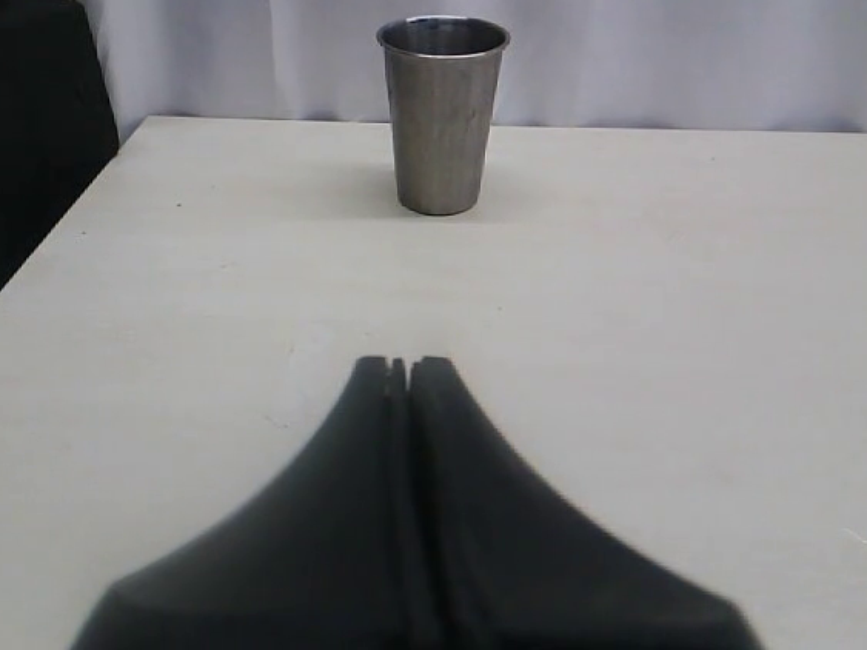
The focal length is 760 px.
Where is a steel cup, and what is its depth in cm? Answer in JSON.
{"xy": [442, 113], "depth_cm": 49.8}
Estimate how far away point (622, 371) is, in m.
0.412
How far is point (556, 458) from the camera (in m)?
0.360
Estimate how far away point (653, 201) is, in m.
0.574
